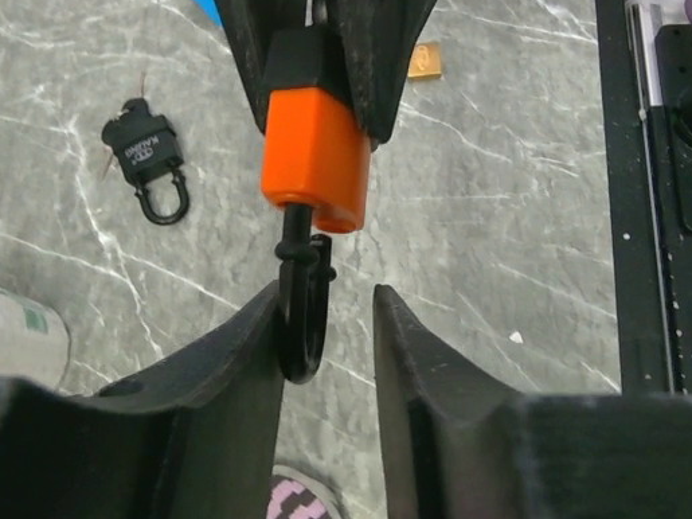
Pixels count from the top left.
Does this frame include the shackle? Yes
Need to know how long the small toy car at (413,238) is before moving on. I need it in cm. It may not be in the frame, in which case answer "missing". missing
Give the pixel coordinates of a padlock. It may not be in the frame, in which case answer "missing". (316,155)
